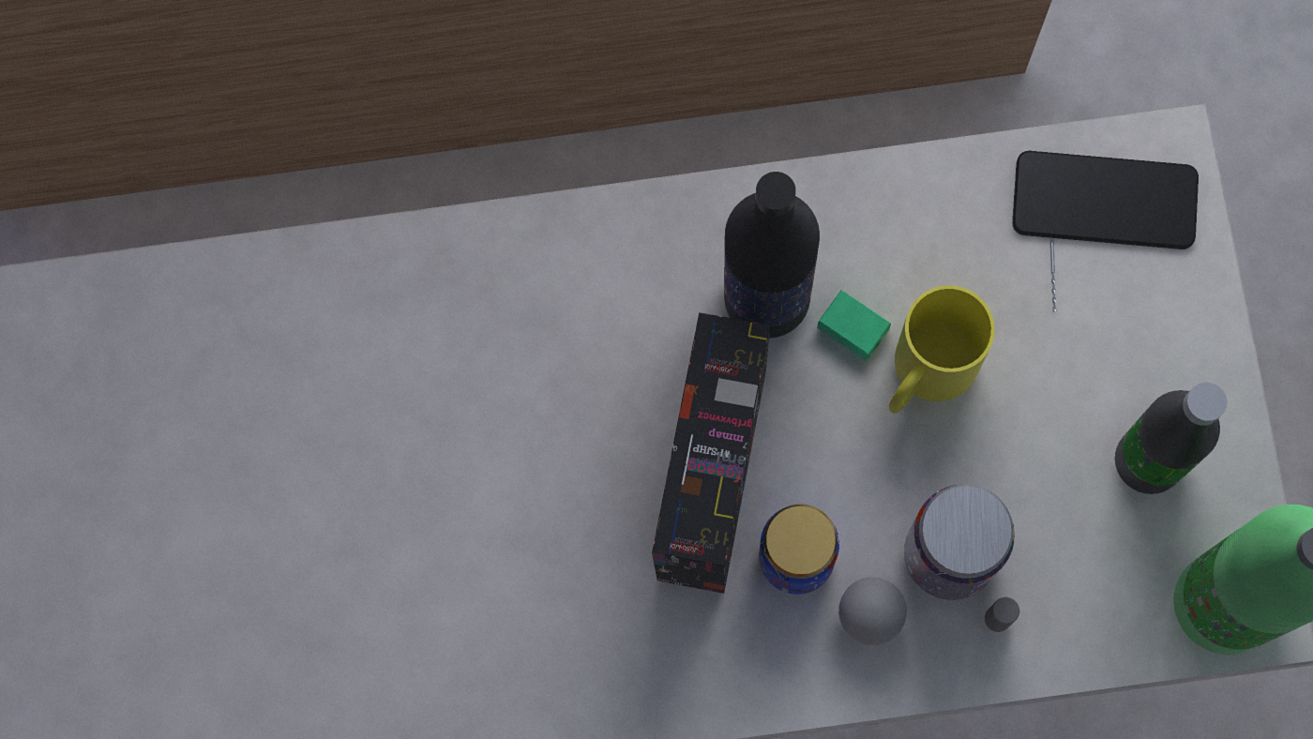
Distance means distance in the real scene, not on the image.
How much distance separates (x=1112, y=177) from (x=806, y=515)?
43.0 centimetres

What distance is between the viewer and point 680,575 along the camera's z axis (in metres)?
1.832

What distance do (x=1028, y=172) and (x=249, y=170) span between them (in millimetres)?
1232

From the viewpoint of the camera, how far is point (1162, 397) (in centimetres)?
177.3

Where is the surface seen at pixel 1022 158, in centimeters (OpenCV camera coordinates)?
(32.5, -18.7, 196.4)

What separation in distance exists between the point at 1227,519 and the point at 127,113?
54.64 inches

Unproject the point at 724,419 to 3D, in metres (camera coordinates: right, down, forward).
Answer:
(0.054, 0.040, 1.762)

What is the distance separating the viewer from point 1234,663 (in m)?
1.865

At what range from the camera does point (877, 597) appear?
1.830 metres

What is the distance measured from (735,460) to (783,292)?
148 millimetres

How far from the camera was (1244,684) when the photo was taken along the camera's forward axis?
8.824 ft

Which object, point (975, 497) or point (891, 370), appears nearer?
point (975, 497)

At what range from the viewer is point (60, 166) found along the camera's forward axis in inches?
108.08

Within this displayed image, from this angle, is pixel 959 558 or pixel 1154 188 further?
pixel 1154 188

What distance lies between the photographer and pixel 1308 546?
5.166ft

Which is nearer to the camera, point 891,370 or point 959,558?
point 959,558

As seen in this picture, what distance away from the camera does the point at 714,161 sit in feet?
9.390

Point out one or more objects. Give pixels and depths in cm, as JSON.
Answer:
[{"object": "block", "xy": [853, 325], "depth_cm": 191.6}, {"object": "bottle", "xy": [1170, 438], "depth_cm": 174.5}]
